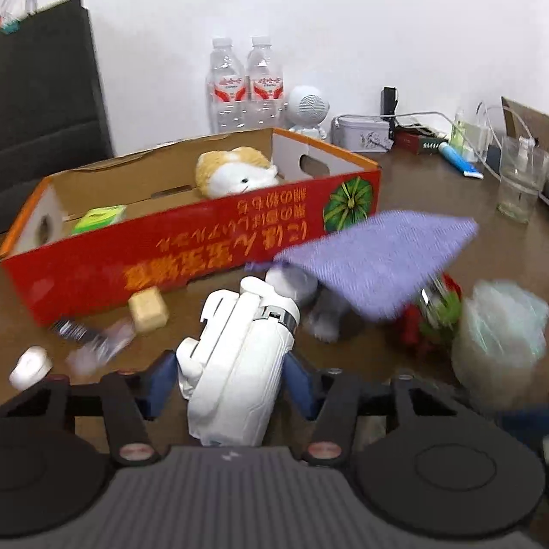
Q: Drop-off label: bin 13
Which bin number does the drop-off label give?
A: The label gives bin 13.
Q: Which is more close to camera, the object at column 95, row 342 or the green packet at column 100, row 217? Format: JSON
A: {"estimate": "object at column 95, row 342"}
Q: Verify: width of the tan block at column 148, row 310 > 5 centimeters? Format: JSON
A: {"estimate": false}
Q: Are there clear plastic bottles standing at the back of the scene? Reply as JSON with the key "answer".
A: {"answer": "yes"}
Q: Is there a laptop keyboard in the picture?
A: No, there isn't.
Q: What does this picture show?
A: A robot gripper is at a white object on a cluttered brown table, with a red cardboard box, a cloth and other small items around it.
